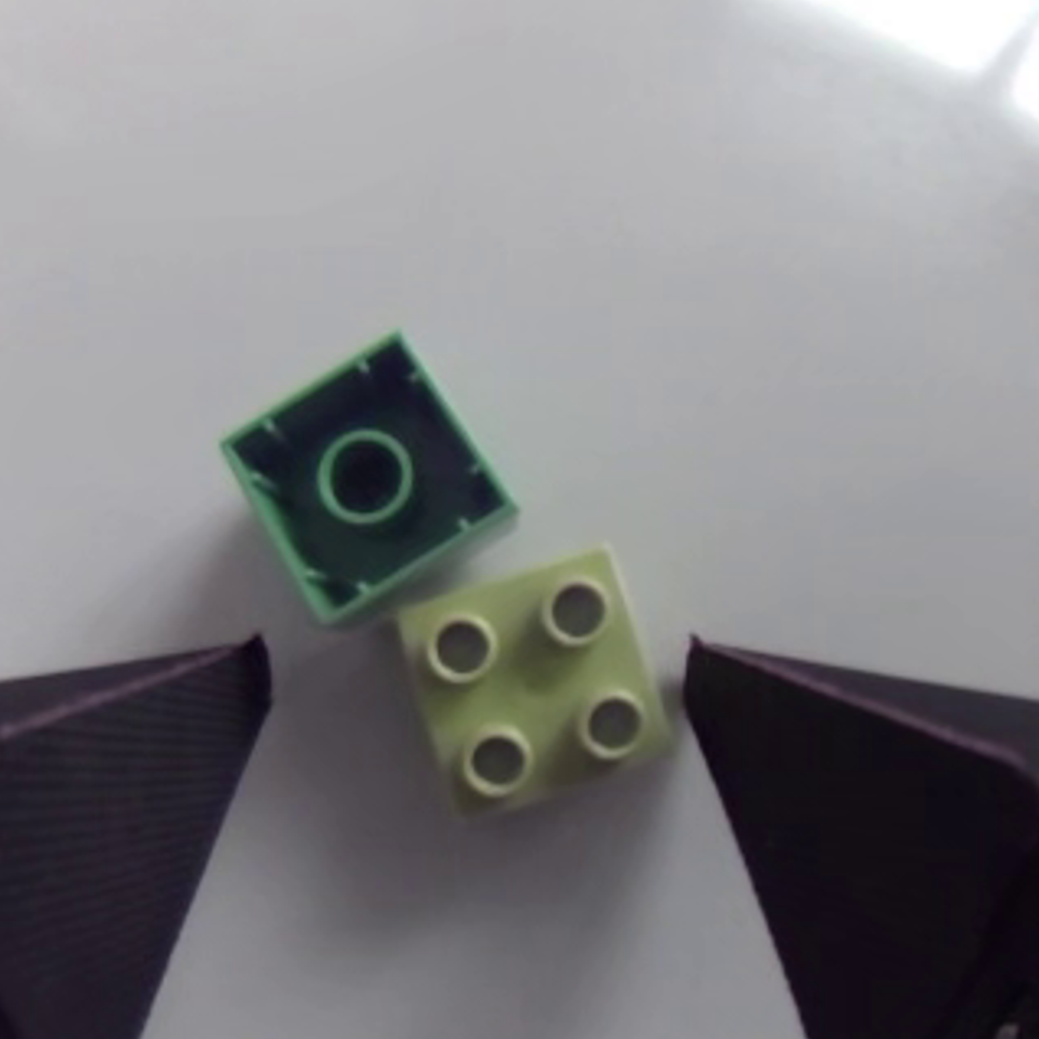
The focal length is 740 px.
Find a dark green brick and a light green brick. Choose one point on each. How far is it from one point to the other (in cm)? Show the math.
Dark green brick: at (370, 475), depth: about 10.8 cm
Light green brick: at (537, 684), depth: about 9.6 cm
Gap across the image: about 3.7 cm
Depth gap = 10.8 - 9.6 = 1.2 cm
Distance = sqrt(gap across the image^2 + depth gap^2) = sqrt(3.7^2 + 1.2^2) = 3.9 cm
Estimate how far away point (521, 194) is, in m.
0.14
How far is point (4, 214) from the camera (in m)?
0.14
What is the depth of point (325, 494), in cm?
10.4
